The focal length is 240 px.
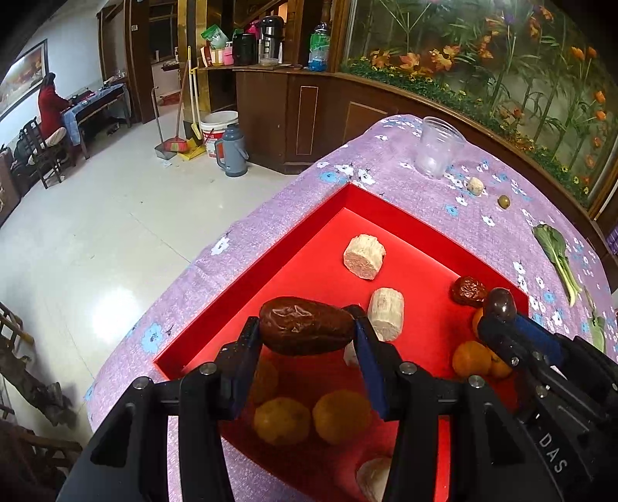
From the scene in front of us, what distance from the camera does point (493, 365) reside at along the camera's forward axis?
0.446ft

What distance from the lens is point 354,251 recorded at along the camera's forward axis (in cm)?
18.5

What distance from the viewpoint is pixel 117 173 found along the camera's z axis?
1.58 m

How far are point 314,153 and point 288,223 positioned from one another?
4.763 ft

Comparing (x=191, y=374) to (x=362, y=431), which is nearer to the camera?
(x=191, y=374)

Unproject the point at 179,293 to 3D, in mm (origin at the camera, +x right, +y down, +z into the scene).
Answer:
(-107, 27, 174)

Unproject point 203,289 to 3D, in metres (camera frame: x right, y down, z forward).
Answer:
(-0.084, 0.023, 0.175)

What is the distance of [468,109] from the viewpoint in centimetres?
84.5

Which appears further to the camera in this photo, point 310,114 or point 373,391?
point 310,114

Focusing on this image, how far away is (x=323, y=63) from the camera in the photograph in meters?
1.00

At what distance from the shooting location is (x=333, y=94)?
1135 mm

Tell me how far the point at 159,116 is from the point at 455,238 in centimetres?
382.9

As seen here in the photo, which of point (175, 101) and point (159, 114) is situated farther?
point (175, 101)

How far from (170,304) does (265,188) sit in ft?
4.66

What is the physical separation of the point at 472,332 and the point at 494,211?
257 millimetres

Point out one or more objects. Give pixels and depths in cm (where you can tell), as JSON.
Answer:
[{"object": "long brown date", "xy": [304, 326], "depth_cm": 10.3}, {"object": "red tray", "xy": [250, 273], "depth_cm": 16.3}, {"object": "round dark fruit", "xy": [499, 303], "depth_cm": 10.7}, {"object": "wrinkled red date", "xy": [469, 290], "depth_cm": 17.8}, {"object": "clear plastic cup", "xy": [438, 146]}]

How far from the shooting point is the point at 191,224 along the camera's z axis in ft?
4.11

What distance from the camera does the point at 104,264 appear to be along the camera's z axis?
1.03m
